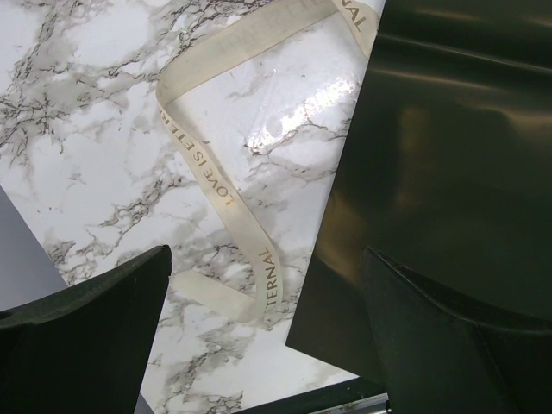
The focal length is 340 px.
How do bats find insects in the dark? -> Many bats use echolocation, making high-pitched calls and listening for the echoes.
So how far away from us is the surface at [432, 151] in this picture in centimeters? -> 22.9 centimeters
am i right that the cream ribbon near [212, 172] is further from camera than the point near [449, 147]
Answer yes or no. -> yes
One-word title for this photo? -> Ribbon
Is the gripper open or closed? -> It's open.
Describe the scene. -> A cream ribbon with gold lettering lies in loose bends on a white surface with grey marble veining. A shiny, dark green sheet covers much of the right side. Two dark gripper fingers reach in from the lower left and lower right.
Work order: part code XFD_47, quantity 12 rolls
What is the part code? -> XFD_47
